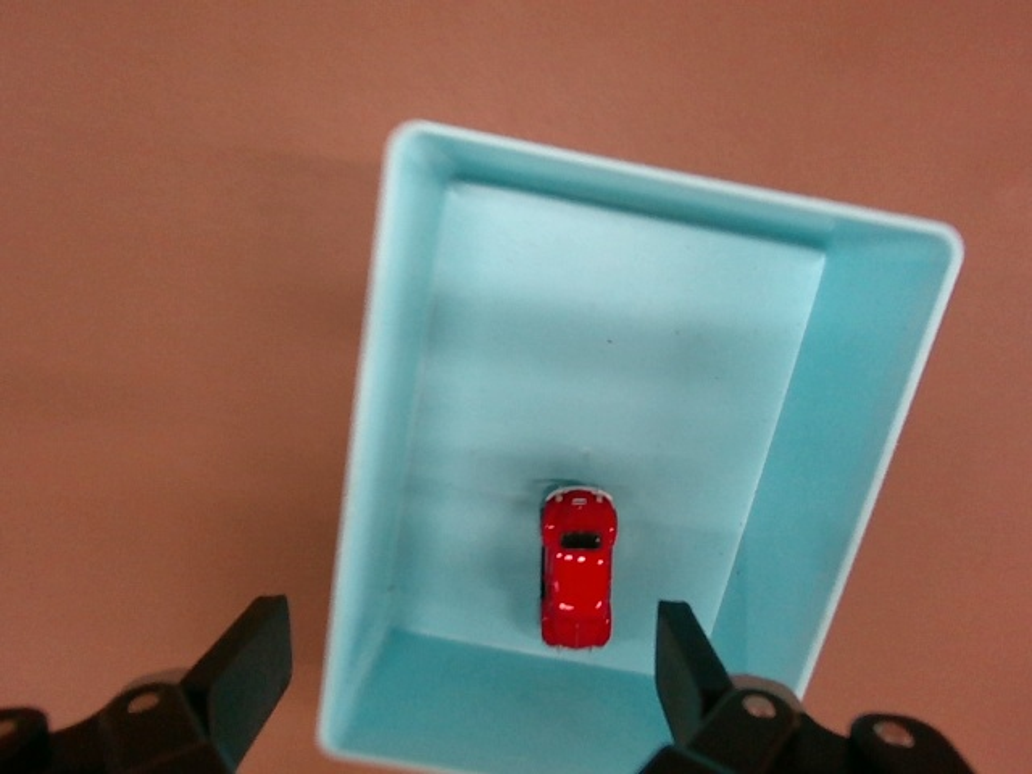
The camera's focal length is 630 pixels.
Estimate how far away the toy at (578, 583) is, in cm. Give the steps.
True size ≈ 9.3 cm
Edges: (577, 647), (580, 488)
Size in pixels = √((580 − 577)² + (647 − 488)²) = 159 px
Distance from the camera = focal length × true size / size in pixels = 630 × 9.3 / 159 = 36.8 cm
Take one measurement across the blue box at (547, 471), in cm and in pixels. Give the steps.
True size ≈ 24.4 cm
Edges: (352, 433), (862, 533)
Size in pixels = √((862 − 352)² + (533 − 433)²) = 520 px
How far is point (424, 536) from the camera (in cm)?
40.5
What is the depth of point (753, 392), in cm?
37.5
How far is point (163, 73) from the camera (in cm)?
33.7
